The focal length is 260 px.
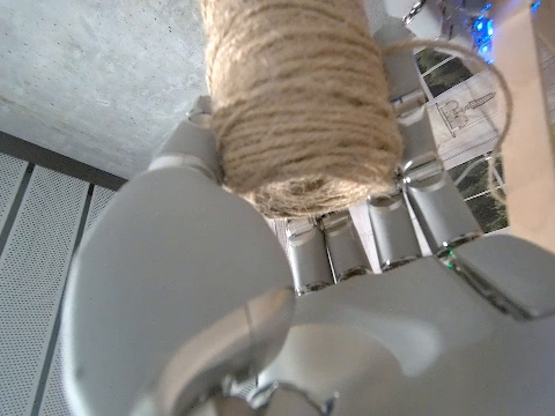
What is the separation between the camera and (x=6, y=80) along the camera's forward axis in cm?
91.0

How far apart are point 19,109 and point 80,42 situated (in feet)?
1.332

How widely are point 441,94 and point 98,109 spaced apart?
1.097m

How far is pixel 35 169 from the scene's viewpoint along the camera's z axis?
106.8 cm

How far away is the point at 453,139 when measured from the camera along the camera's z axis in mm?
529

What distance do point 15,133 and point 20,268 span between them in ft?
1.552

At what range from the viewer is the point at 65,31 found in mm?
772

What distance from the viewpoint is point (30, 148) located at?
1084 millimetres

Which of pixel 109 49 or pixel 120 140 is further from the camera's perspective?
pixel 120 140

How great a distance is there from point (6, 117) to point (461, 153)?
1447mm

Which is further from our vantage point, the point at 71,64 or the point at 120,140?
the point at 120,140

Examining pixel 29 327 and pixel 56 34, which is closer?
pixel 56 34

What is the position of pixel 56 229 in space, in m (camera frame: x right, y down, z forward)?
(-0.826, 0.076, 1.055)

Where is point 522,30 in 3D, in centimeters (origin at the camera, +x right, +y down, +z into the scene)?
(21.2, -14.1, 20.6)

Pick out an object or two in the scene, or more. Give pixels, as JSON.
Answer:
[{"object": "thread spool", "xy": [303, 110]}]

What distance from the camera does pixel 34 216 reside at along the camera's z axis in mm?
1020

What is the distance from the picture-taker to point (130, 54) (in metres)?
0.824

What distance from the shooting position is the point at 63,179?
3.686ft
